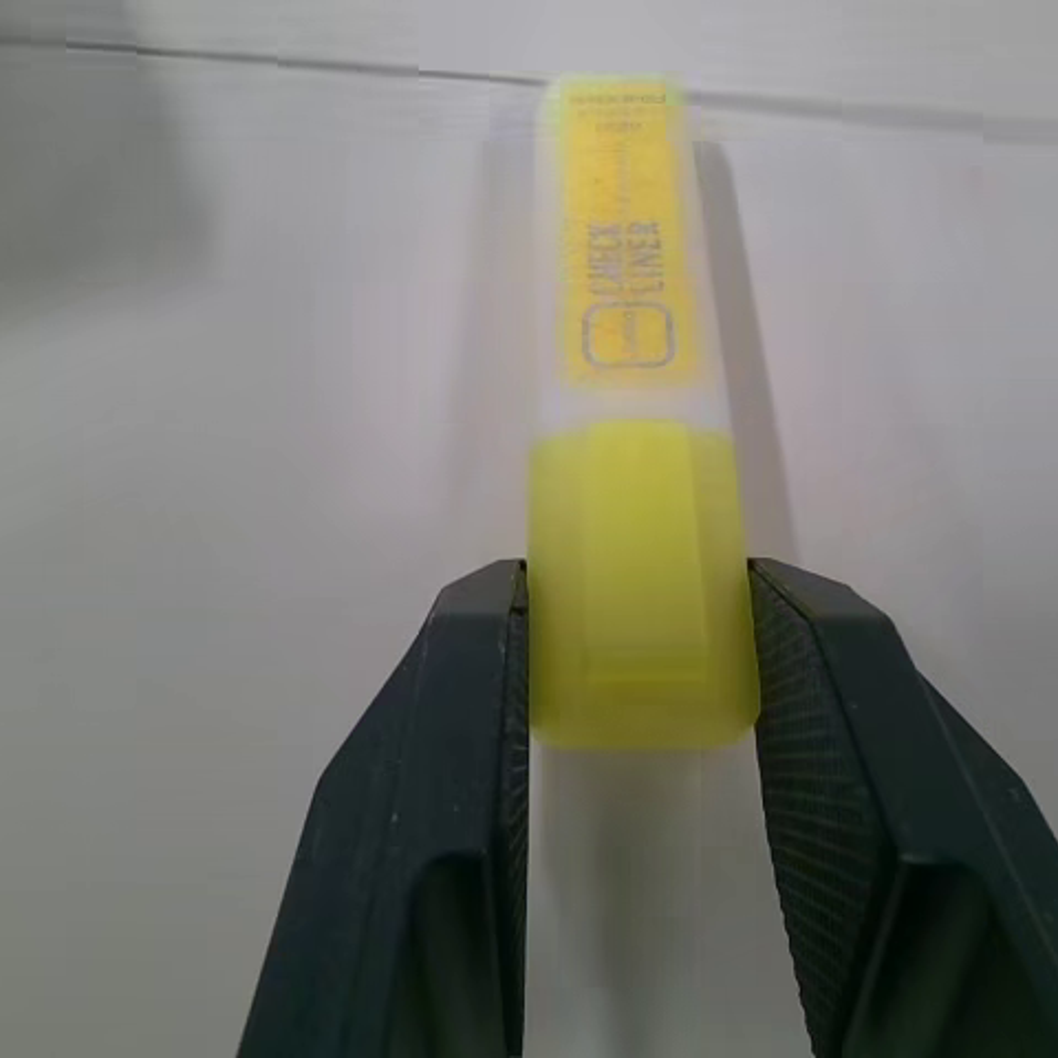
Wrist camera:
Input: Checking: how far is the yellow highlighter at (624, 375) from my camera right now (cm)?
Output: 10.2 cm
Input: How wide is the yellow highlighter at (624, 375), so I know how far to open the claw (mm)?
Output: 22 mm
